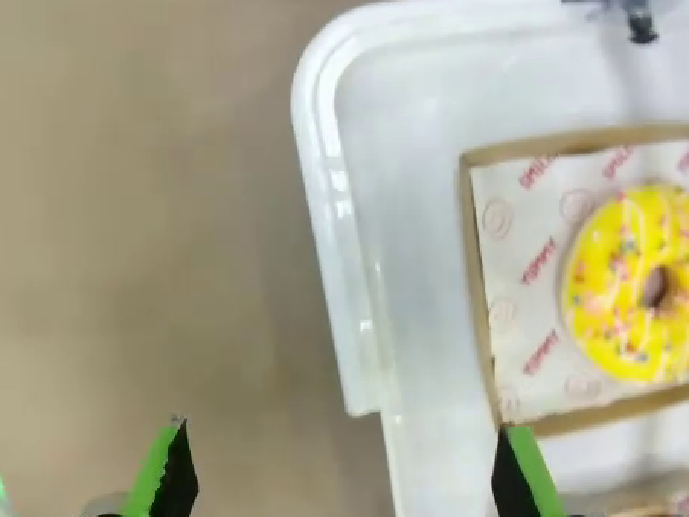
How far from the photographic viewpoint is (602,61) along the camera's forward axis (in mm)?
234

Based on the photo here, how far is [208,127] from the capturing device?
0.261m

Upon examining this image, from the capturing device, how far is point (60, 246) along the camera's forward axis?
0.277m

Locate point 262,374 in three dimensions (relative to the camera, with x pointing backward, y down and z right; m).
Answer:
(-0.281, 0.060, -0.042)

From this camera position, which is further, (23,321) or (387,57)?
(23,321)

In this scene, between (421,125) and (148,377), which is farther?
(148,377)

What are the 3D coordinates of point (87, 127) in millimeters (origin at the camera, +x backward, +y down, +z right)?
(-264, -70, -134)

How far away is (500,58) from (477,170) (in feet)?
0.174

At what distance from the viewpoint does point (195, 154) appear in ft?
0.865

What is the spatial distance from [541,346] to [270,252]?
142mm

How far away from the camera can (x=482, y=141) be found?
245 millimetres

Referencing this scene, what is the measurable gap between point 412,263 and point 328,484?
0.134 m

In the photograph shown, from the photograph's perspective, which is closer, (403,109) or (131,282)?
(403,109)

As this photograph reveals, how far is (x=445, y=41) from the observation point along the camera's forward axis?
0.752ft

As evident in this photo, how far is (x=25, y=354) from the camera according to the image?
0.951ft

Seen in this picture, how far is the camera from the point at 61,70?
260mm

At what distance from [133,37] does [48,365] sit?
192 millimetres
